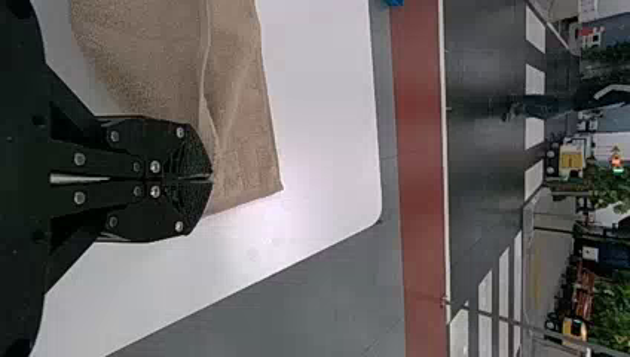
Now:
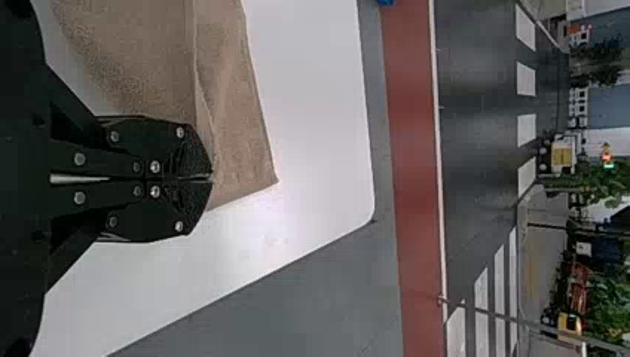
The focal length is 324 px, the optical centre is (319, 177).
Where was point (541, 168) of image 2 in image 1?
[549, 172]
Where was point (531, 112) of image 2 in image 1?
[539, 114]
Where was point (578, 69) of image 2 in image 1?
[589, 71]
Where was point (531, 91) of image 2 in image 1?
[540, 93]
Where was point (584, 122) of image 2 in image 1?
[594, 125]
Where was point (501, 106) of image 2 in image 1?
[509, 108]
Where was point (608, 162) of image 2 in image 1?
[617, 167]
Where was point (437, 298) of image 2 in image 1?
[441, 299]
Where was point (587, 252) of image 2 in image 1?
[594, 257]
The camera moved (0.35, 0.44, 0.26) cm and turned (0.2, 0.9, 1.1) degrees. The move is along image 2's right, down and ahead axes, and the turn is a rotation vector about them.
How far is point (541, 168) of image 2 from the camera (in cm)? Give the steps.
In image 1: (549, 172)
Lens distortion: small
With the camera's turn undone = (549, 172) rotated by (-0.2, -0.9, -1.1) degrees = (541, 169)
Parallax in y = 169 - 168 = 1 px, too small to triangulate
Estimated depth ~ 754.7 cm
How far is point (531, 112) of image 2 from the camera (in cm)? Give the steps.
In image 1: (539, 114)
Lens distortion: small
With the camera's turn undone = (539, 114) rotated by (-0.2, -0.9, -1.1) degrees = (530, 112)
Parallax in x = 530 - 531 = -1 px, too small to triangulate
Estimated depth ~ 668.3 cm
